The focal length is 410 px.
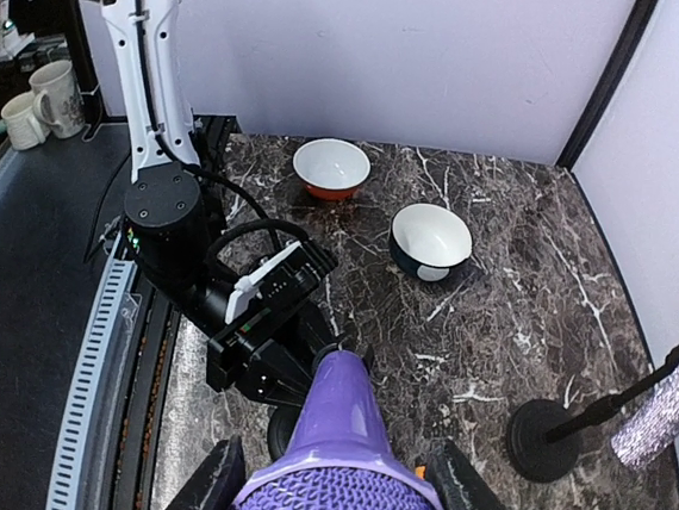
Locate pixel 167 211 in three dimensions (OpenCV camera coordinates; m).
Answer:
(-0.114, -0.029, 0.254)

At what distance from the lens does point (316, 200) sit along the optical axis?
635 millimetres

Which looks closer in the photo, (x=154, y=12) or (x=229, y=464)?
(x=229, y=464)

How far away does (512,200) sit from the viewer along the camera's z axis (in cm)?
69.2

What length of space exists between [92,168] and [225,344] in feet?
1.817

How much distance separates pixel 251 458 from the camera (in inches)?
15.64

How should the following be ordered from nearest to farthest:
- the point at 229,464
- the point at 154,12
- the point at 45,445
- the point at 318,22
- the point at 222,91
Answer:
the point at 229,464 < the point at 154,12 < the point at 45,445 < the point at 318,22 < the point at 222,91

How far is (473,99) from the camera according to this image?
0.727 meters

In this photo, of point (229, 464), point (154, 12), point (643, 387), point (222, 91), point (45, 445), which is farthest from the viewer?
point (222, 91)

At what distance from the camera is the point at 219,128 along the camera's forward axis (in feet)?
2.386

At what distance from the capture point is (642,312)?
1.880 feet

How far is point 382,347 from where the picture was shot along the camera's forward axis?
1.630 feet

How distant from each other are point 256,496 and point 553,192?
806 millimetres

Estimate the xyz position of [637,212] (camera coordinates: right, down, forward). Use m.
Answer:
(0.542, -0.076, 0.603)

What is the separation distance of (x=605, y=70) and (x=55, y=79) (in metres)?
1.050

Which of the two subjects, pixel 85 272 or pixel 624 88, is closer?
pixel 85 272

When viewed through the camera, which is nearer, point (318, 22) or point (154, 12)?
point (154, 12)

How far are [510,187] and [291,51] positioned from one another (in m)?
0.468

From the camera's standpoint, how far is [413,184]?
2.244 ft

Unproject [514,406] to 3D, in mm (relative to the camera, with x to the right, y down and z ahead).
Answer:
(221, 192, 462)

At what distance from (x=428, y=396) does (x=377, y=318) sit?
12.0 centimetres

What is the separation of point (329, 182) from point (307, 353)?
0.392m

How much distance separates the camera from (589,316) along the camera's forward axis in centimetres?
55.7
